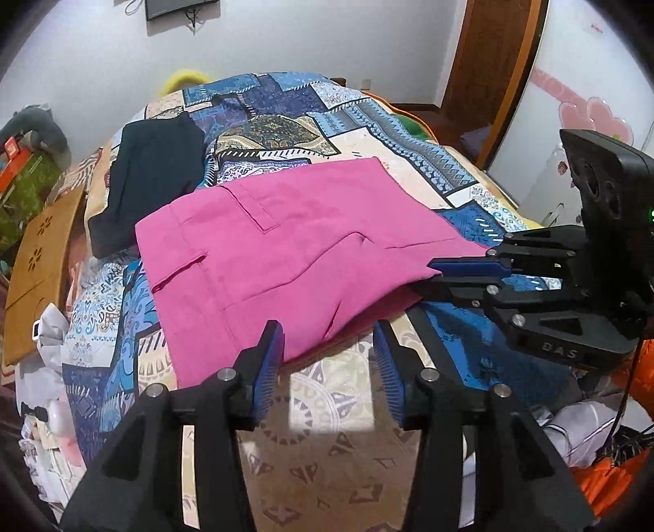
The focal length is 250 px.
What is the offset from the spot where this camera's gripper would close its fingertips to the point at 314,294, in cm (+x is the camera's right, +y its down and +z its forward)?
(-0.9, -1.5, 2.5)

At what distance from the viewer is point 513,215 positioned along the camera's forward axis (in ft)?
0.995

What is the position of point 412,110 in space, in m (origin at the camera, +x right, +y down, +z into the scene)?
(0.785, -1.424, 1.943)

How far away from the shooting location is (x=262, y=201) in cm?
22.9

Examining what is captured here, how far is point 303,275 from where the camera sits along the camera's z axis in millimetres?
170

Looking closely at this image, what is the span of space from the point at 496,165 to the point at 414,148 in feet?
3.771

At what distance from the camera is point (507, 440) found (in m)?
0.042

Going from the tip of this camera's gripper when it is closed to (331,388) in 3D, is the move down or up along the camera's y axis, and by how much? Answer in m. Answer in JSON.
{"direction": "down", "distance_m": 0.036}

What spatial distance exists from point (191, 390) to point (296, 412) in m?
0.073

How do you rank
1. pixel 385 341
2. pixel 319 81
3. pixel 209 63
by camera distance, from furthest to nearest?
pixel 209 63 > pixel 319 81 > pixel 385 341

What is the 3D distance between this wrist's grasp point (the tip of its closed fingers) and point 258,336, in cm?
4.5

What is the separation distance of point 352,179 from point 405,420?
289 millimetres

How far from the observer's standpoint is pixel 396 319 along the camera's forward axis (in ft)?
0.529

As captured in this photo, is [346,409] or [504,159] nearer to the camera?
[346,409]

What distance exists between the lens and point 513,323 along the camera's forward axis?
0.096m

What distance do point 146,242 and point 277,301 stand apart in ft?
0.470

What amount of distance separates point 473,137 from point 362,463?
1.978 m

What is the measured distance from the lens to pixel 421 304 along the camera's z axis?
0.172m

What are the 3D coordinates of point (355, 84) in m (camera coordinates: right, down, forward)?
(0.203, -1.352, 1.542)

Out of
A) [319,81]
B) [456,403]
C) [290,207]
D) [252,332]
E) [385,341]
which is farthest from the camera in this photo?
[319,81]

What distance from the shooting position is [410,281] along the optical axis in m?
0.147

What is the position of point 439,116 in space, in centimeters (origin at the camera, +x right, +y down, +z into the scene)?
(106.7, -141.6, 195.5)

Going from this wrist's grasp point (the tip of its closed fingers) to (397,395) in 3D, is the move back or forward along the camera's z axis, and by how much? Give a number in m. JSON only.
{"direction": "back", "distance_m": 0.055}

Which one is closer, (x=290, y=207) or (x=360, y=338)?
(x=360, y=338)

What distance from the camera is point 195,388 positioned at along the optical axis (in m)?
0.071

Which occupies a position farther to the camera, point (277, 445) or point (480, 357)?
point (480, 357)

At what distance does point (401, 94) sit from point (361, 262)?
2.280 m
